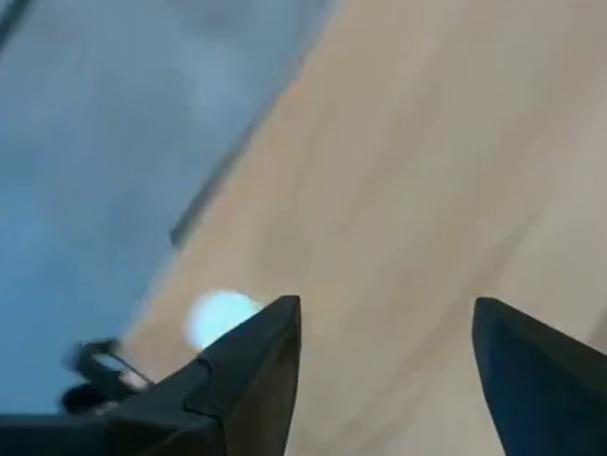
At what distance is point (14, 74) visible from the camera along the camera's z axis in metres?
1.541

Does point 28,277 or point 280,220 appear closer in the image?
point 280,220

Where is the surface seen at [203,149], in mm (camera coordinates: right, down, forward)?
(-268, -215, 1375)

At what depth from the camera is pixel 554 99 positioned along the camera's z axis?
0.227 meters

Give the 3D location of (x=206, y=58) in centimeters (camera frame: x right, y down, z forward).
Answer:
(-26.5, -47.2, 140.1)

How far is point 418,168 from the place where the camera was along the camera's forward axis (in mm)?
239

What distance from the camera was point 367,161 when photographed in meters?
0.245

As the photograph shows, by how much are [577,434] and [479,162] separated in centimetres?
18.5

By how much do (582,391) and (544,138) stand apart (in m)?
0.192

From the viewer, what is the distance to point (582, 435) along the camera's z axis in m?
0.063

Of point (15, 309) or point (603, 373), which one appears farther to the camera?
point (15, 309)

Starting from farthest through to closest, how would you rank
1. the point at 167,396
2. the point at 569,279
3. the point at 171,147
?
the point at 171,147, the point at 569,279, the point at 167,396

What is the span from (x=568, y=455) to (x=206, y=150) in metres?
1.361

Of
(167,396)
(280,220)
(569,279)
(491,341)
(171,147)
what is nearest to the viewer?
(167,396)

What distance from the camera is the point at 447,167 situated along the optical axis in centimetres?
23.6

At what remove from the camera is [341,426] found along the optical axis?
232mm

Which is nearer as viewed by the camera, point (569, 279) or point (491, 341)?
point (491, 341)

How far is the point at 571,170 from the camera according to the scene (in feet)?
0.727

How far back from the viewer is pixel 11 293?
4.791 ft

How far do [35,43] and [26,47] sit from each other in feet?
0.104

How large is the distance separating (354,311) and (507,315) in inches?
5.89

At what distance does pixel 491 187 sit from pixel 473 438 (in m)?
0.118

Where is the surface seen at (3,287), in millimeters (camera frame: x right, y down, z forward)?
(-845, 168, 1467)
